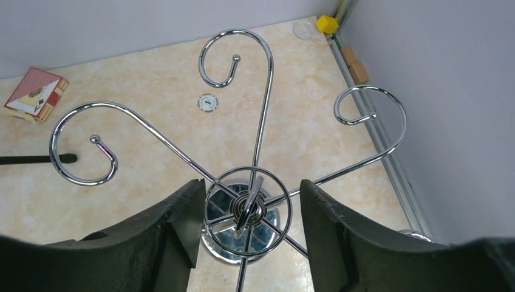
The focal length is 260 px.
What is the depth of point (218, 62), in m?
0.564
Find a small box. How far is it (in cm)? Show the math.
Position in the image: (34, 97)
Edge pixels: (21, 117), (51, 74)
Span in the image = sqrt((51 - 21)^2 + (117 - 74)^2) = 52 px
True span: about 9.6 cm
Distance = focal length * true span / span in the image = 260 * 9.6 / 52 = 48.0 cm
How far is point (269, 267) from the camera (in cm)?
45.6
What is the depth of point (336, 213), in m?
0.093
